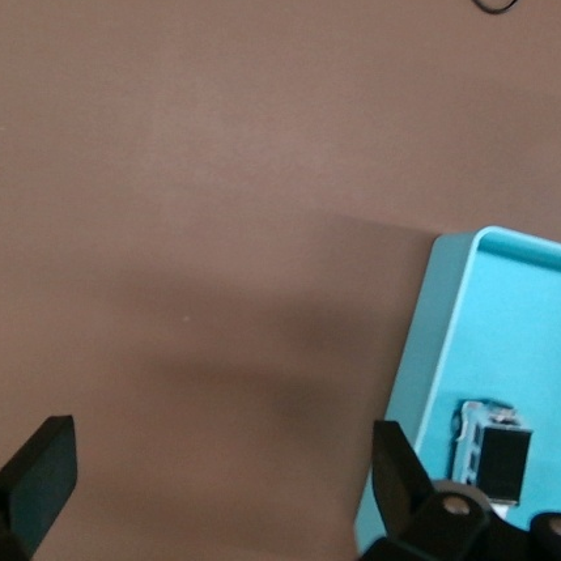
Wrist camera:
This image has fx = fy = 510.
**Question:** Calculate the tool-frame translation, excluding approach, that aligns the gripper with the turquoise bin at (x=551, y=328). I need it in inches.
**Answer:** It's 11.4 inches right and 2.1 inches down in the gripper's frame.

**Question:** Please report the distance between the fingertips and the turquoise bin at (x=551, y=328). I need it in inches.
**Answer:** 16.8 inches, roughly.

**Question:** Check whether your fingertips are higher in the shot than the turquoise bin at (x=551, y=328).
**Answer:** No.

